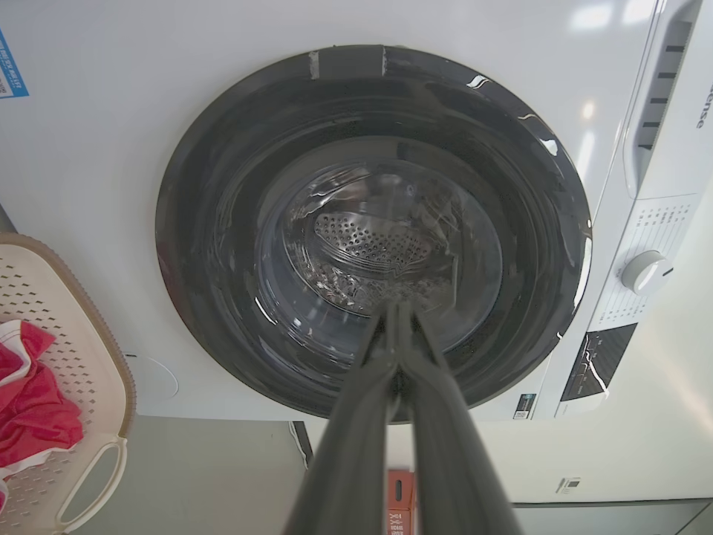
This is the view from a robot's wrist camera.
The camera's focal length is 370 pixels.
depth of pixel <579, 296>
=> 15.5in
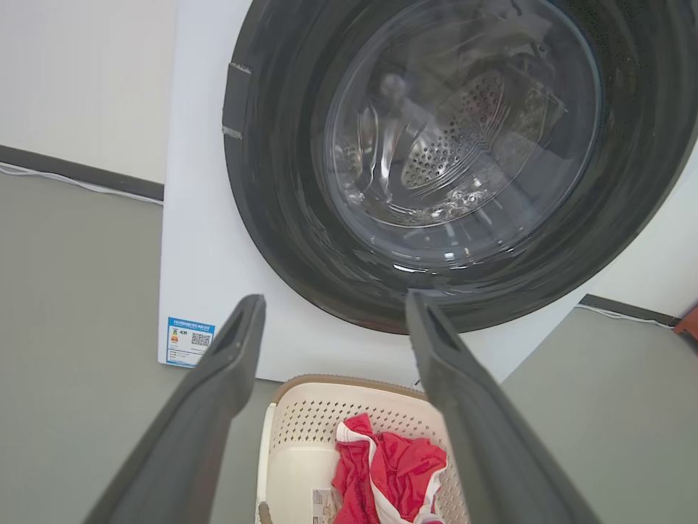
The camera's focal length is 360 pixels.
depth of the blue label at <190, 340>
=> 20.1in
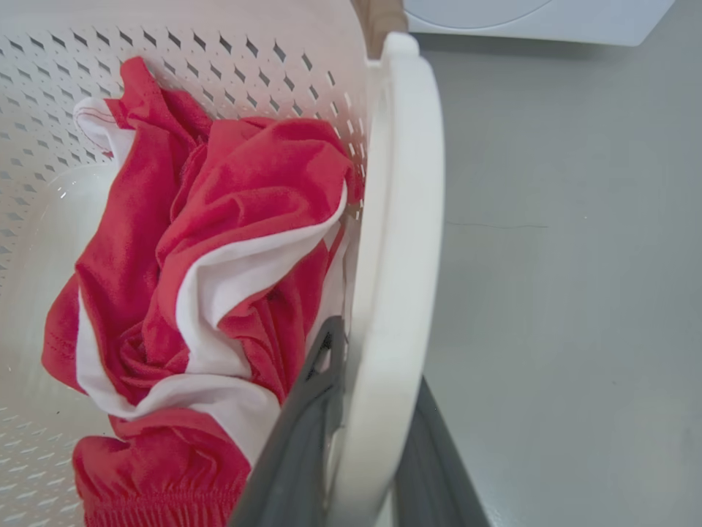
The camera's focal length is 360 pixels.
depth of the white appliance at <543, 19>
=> 7.2in
